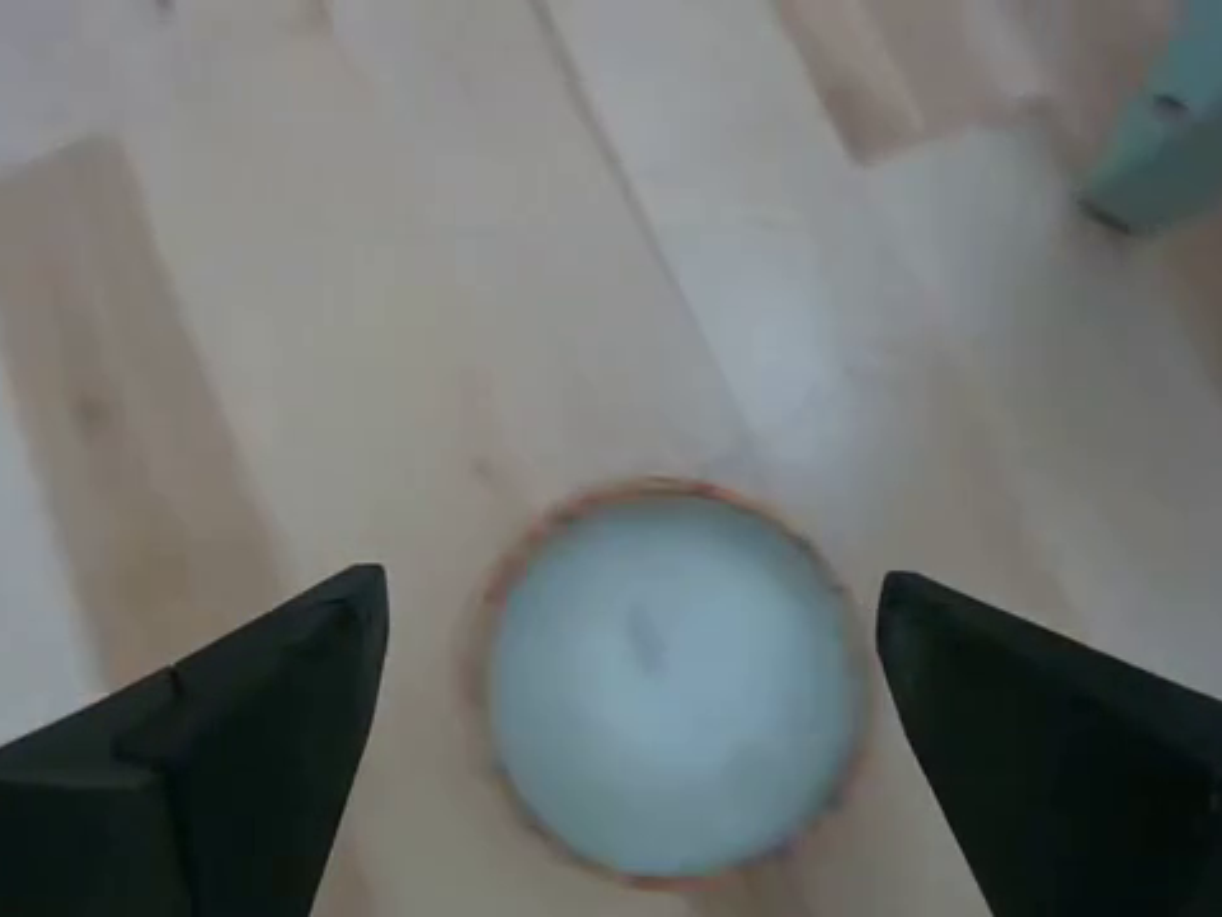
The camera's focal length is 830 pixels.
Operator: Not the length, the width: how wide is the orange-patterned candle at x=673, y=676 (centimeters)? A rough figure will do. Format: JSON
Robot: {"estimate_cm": 6}
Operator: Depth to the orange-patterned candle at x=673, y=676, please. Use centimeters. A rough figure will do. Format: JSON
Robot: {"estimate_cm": 13}
